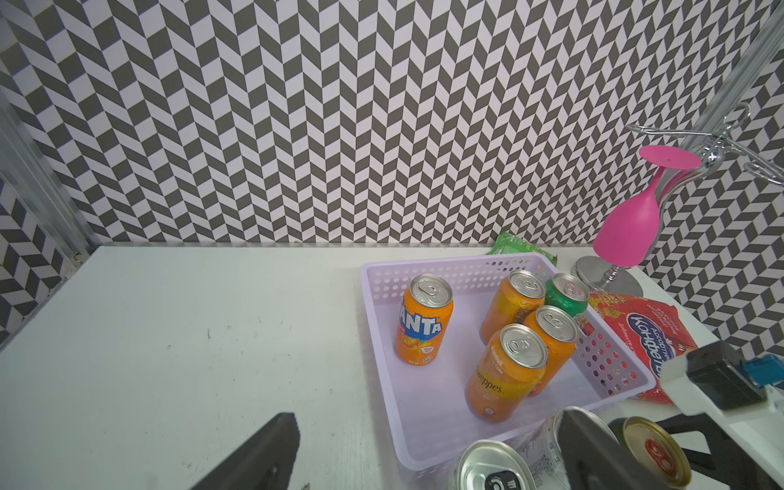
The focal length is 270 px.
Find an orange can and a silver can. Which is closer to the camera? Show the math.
Orange can: pixel (521, 291), depth ≈ 37.6 cm
Silver can: pixel (540, 450), depth ≈ 22.8 cm
Depths: 22.8 < 37.6
Closer: silver can
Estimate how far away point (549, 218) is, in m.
0.67
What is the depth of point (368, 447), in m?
0.31
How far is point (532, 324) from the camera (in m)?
0.35
